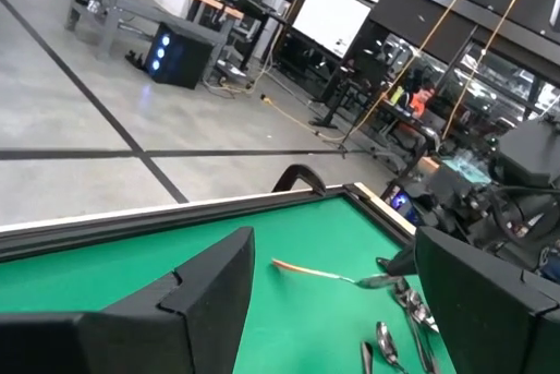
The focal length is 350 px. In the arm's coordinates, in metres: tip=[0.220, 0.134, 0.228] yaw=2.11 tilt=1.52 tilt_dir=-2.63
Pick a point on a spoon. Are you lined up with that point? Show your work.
Spoon: at (385, 341)
Spot straight below the gripper: below the image
Gap right in the image: about 0.236 m
Gap up in the image: about 0.241 m
Image right, in the arm's axes = (cos(yaw), sin(yaw)) = (cos(2.11), sin(2.11)) = (-0.513, 0.858)
Image up, in the arm's axes = (-sin(yaw), cos(yaw)) = (-0.858, -0.513)
Move = gap right * image right + gap up * image up = 0.236 * (-0.513, 0.858) + 0.241 * (-0.858, -0.513) = (-0.328, 0.079) m
Goal = tip + move = (0.220, 0.134) + (-0.328, 0.079) = (-0.108, 0.213) m
Distance to move = sqrt((-0.328)^2 + 0.079^2) = 0.337 m
Lined up (within 0.02 m)? 0.337 >= 0.02, so no
